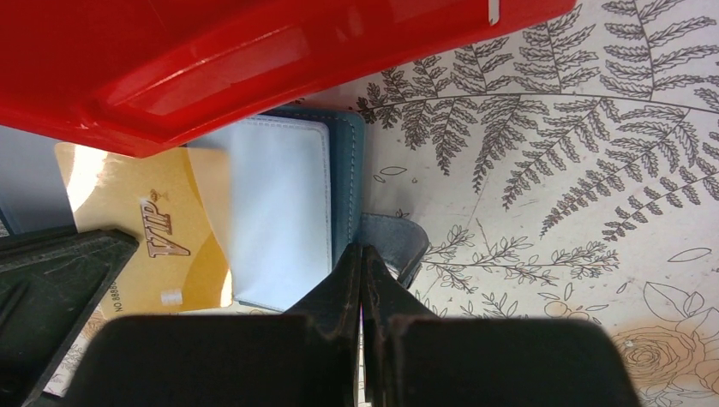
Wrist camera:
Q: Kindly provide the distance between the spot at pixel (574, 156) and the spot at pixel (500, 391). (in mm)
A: The distance separating the spot at pixel (574, 156) and the spot at pixel (500, 391) is roughly 111 millimeters.
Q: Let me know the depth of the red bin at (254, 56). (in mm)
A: Measured from the camera, the red bin at (254, 56) is 78 millimeters away.
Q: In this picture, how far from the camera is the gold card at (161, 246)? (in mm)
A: The range from the camera to the gold card at (161, 246) is 151 millimeters.
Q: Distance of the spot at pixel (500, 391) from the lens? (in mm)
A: In this image, the depth of the spot at pixel (500, 391) is roughly 29 millimeters.
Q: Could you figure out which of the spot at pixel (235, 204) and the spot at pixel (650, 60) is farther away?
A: Looking at the spot at pixel (235, 204) and the spot at pixel (650, 60), the one further back is the spot at pixel (235, 204).
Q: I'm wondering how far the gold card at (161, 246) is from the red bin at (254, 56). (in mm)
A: Going straight from the red bin at (254, 56) to the gold card at (161, 246) covers 106 millimeters.
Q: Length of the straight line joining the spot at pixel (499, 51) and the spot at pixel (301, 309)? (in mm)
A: As the crow flies, the spot at pixel (499, 51) to the spot at pixel (301, 309) is 90 millimeters.
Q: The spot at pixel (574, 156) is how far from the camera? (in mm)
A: By my estimate, the spot at pixel (574, 156) is 118 millimeters from the camera.
